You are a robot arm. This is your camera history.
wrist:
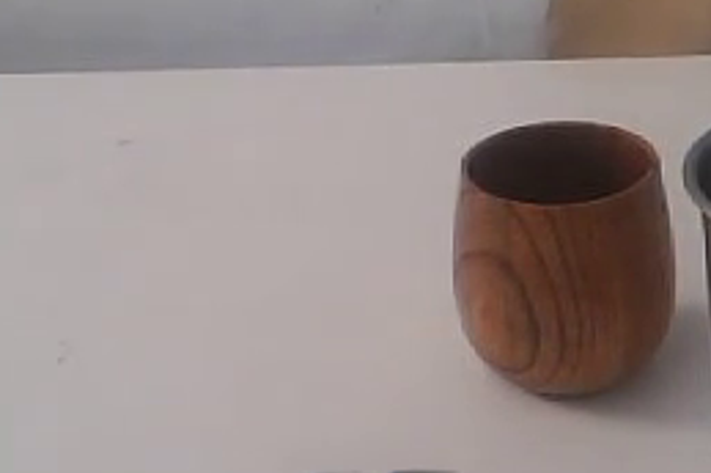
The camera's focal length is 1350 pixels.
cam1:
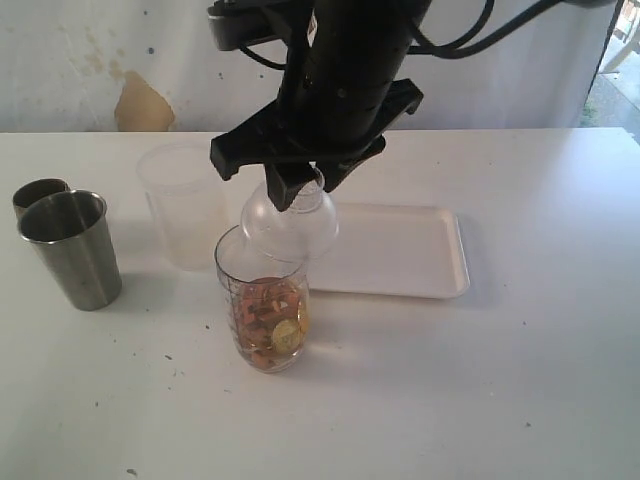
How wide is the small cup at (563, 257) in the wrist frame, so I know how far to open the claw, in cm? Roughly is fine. around 7 centimetres
